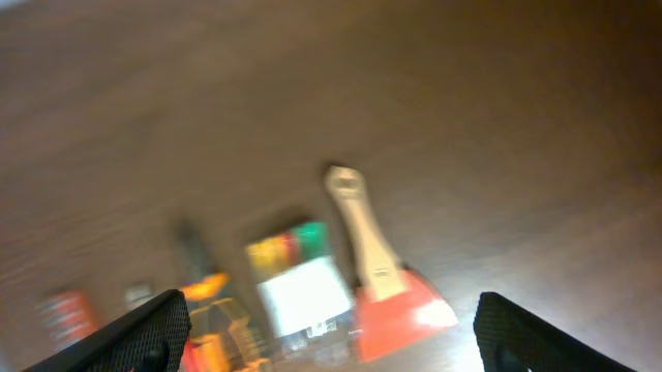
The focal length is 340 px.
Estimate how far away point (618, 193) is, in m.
0.339
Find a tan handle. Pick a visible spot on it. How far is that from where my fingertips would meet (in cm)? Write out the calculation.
Where the fingertips would meet: at (327, 307), depth: about 9.5 cm
Tan handle: at (378, 262), depth: about 30.7 cm
Ahead = object depth - fingertip depth = 30.7 - 9.5 = 21.2 cm
Right of the fingertips: about 4.6 cm
Down from the fingertips: about 3.7 cm
Straight-line distance = sqrt(ahead^2 + right^2 + down^2) = sqrt(21.2^2 + 4.6^2 + 3.7^2) = 22.0 cm
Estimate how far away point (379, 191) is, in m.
0.326
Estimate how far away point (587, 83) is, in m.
0.344
